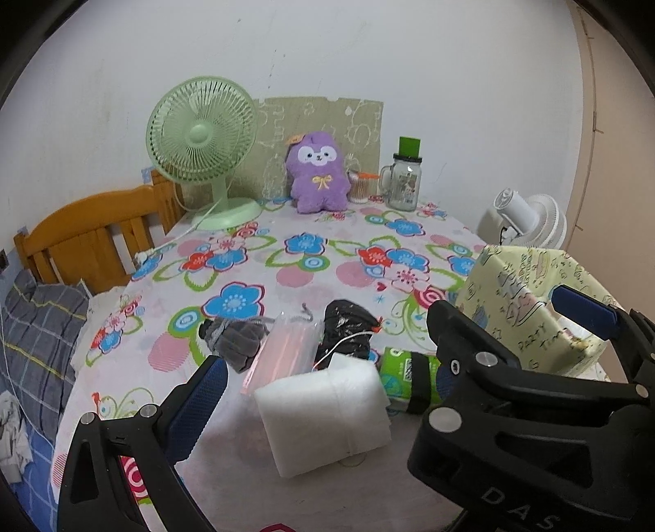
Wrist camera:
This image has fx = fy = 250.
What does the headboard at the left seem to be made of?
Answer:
Wood
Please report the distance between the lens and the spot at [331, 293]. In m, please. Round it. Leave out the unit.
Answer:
0.33
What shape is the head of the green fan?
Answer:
Round
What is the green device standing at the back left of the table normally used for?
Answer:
It is used to blow air and keep people cool.
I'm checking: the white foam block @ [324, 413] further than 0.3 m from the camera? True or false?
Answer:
False.
